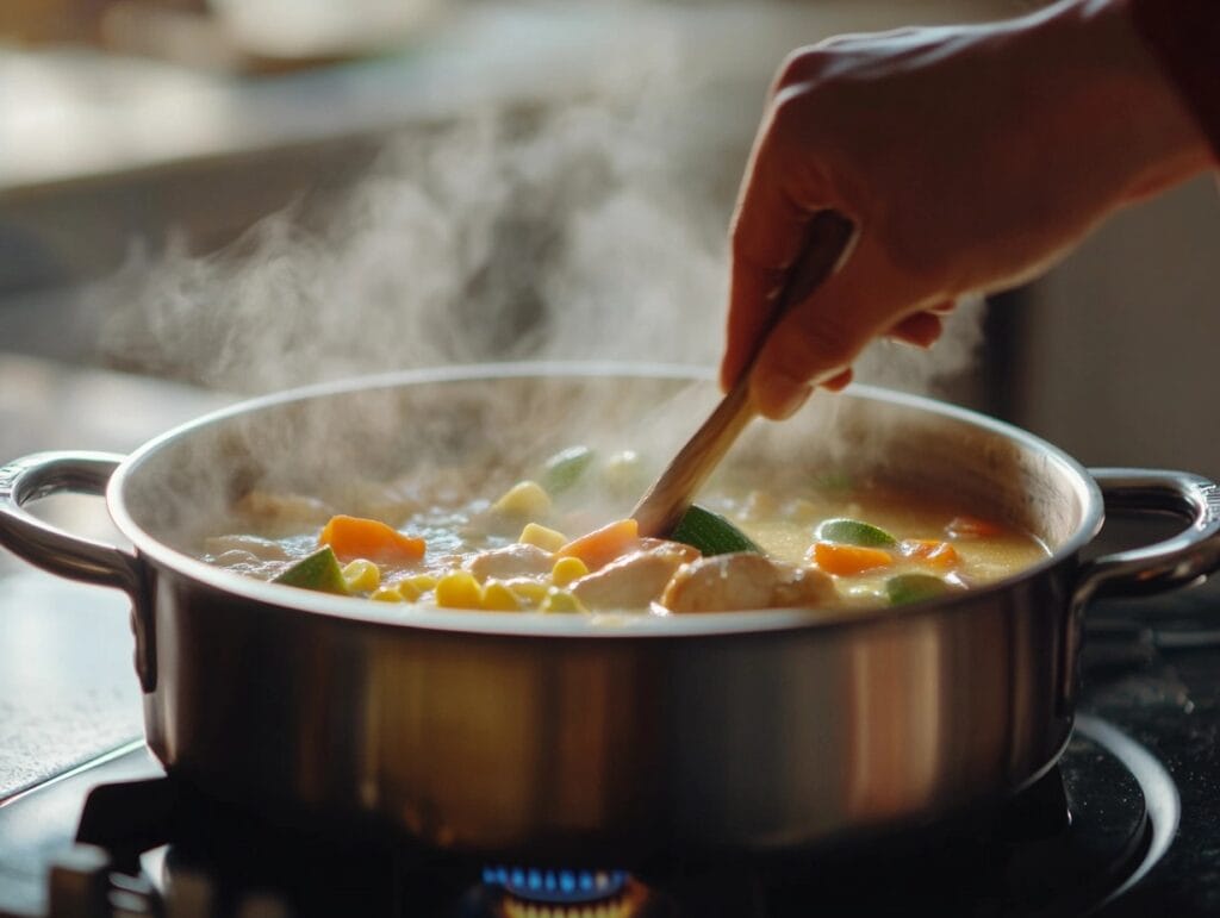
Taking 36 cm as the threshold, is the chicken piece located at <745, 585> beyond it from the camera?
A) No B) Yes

B) Yes

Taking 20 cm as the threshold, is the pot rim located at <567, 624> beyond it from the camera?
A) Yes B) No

A) Yes

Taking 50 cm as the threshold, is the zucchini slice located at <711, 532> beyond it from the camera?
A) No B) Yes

B) Yes

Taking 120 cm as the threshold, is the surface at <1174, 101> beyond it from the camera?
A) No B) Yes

A) No

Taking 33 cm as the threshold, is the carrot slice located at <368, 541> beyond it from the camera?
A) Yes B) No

A) Yes

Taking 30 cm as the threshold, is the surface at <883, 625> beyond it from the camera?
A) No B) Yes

B) Yes

